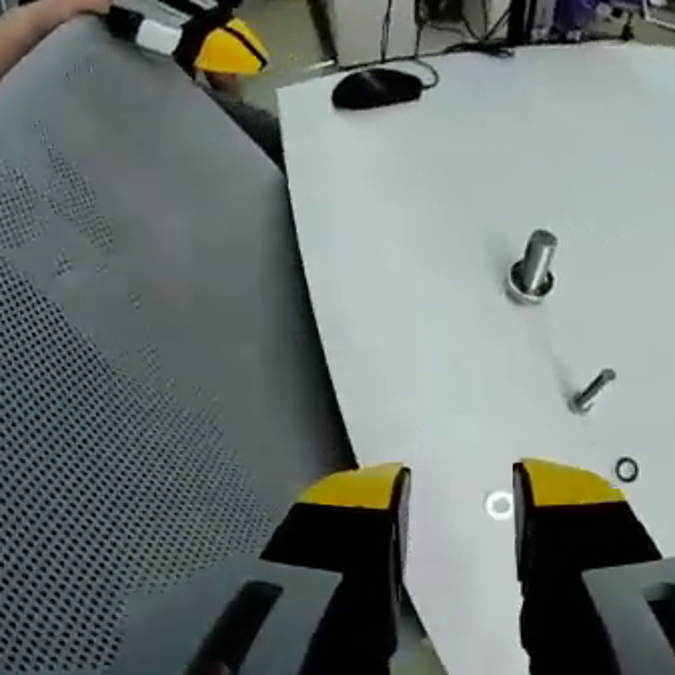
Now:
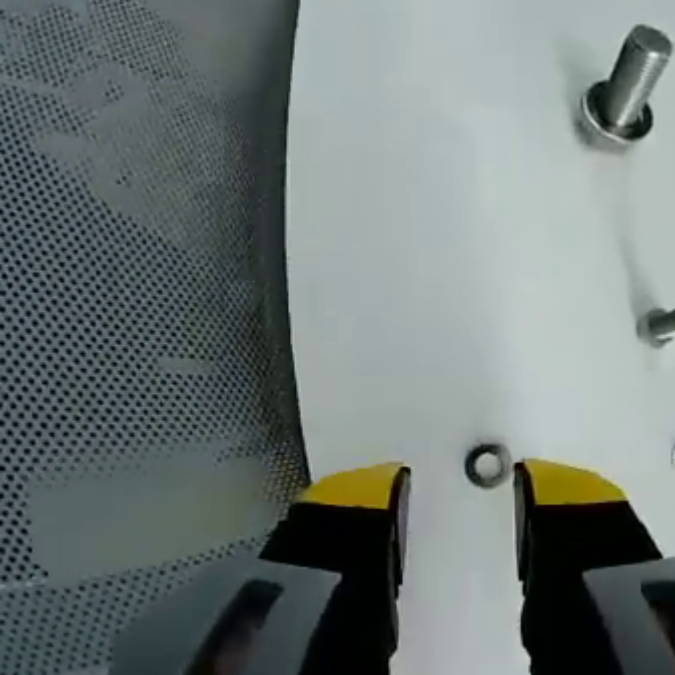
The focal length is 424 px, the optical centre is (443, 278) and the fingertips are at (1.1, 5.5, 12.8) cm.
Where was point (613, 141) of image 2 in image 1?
[530, 299]
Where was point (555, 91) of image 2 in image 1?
[483, 266]
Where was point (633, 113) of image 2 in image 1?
[541, 279]
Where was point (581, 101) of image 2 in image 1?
[506, 276]
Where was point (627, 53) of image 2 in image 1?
[531, 246]
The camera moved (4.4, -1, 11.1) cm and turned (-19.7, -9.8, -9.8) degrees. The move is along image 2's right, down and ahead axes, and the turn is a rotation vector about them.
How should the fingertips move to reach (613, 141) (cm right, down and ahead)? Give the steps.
Match in image 1: (530, 299)
Lens distortion: too large to triangulate
Estimated depth ≈ 17.9 cm
Right of the camera ≈ 8.0 cm
Down from the camera ≈ -6.4 cm
From the fingertips = (right, down, depth) - fingertips = (8.0, -6.4, 17.9) - (1.1, 5.5, 12.8) = (6.9, -11.9, 5.1) cm
Is that point where the fingertips would close? no
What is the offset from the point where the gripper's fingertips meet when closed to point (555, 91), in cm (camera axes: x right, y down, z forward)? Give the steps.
Match in image 1: (483, 266)
Lens distortion: too large to triangulate
Estimated depth ≈ 20.4 cm
Right of the camera ≈ 6.0 cm
Down from the camera ≈ -10.0 cm
From the fingertips = (right, down, depth) - fingertips = (6.0, -10.0, 20.4) - (1.1, 5.5, 12.8) = (4.9, -15.5, 7.6) cm
Is that point where the fingertips would close? no
